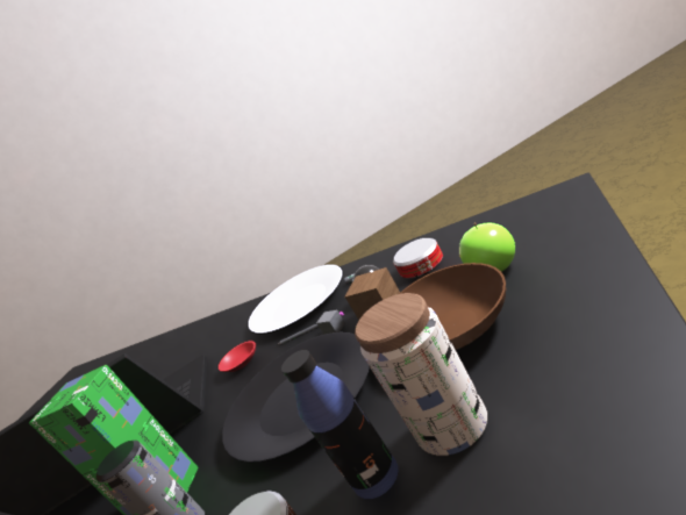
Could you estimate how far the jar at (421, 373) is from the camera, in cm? 41.5
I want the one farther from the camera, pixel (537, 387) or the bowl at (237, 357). bowl at (237, 357)
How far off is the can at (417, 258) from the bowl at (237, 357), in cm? 39.6
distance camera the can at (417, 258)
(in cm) 80.0
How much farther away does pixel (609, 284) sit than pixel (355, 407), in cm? 11.2
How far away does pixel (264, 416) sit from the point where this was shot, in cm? 67.7
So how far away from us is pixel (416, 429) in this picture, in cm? 45.2
